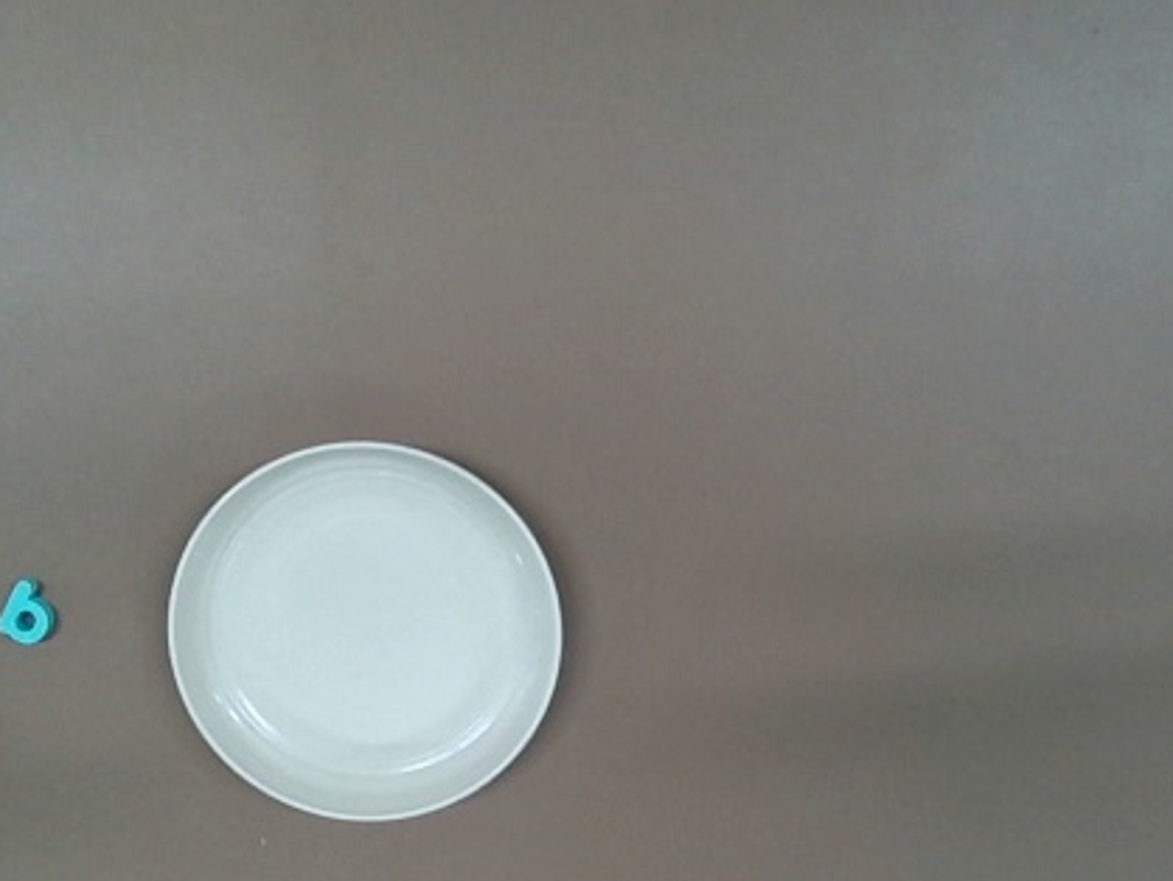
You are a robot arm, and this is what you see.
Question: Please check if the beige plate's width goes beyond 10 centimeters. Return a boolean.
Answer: True

